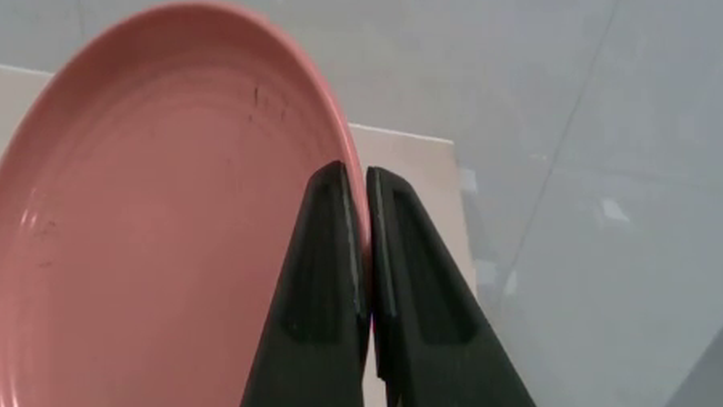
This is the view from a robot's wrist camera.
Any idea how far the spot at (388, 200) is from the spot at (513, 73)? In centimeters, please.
75.0 centimeters
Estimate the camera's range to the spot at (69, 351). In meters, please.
0.173 meters
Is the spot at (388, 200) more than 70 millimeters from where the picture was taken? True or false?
True
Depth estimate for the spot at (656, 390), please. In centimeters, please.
110.7 centimeters
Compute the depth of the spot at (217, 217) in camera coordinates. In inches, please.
6.1 inches
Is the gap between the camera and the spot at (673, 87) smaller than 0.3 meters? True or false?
False
